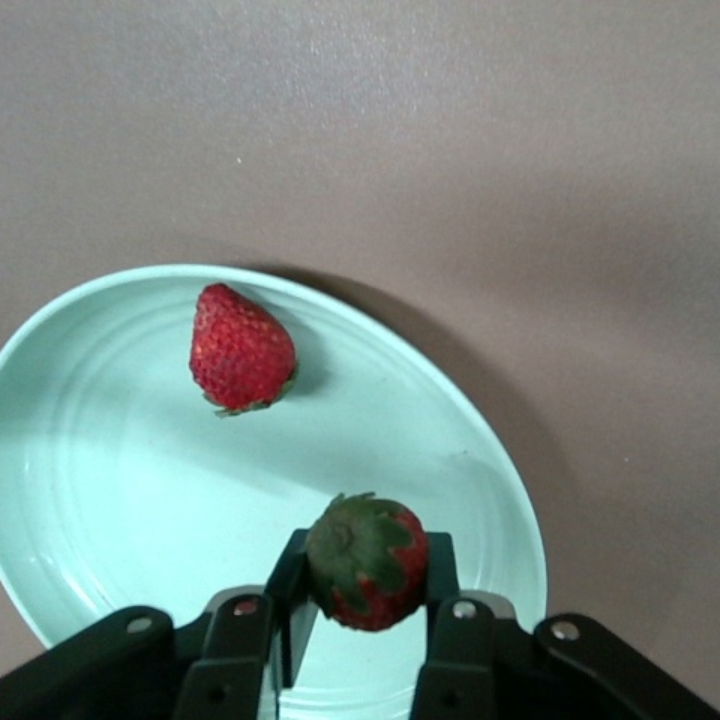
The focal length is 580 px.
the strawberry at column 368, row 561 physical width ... 1.2 in
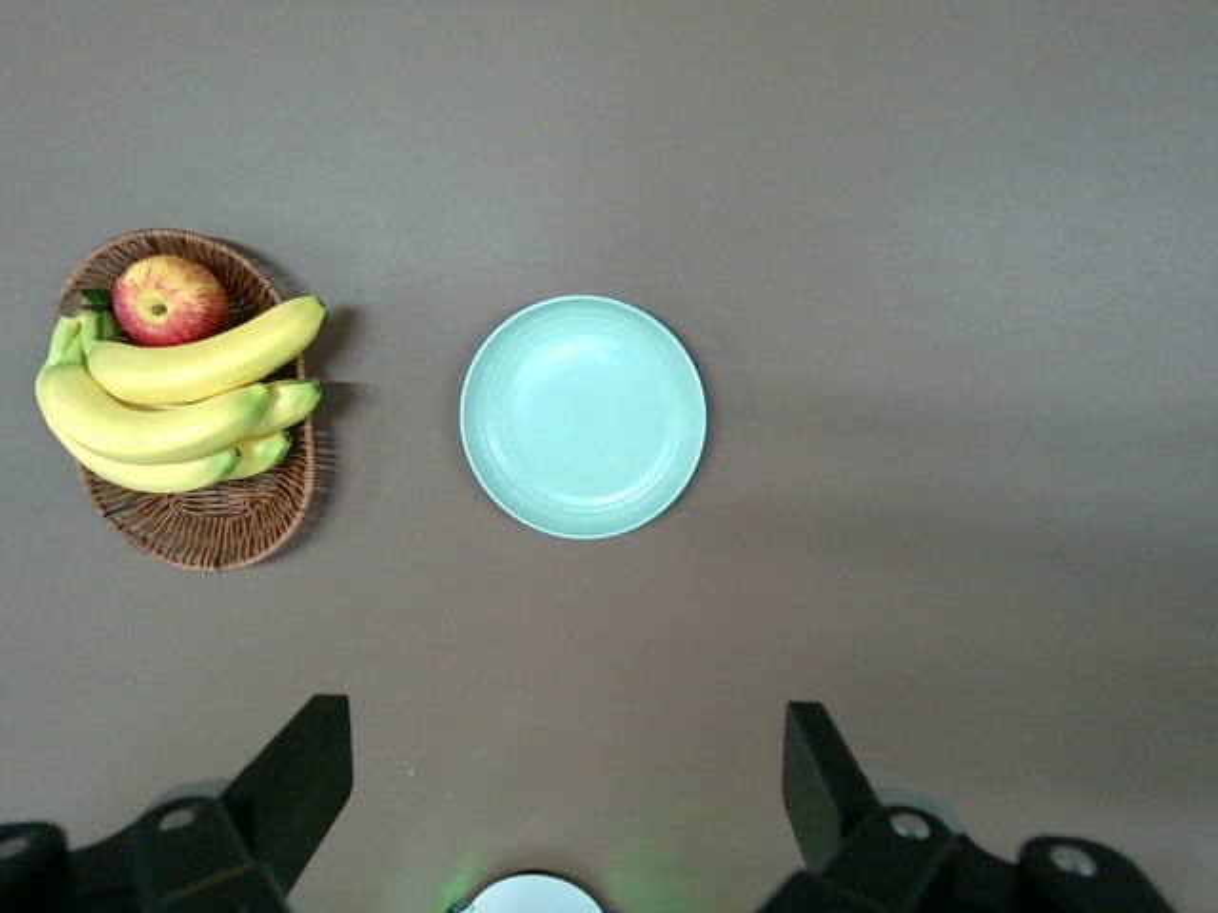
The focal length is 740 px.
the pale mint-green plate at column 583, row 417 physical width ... 7.9 in
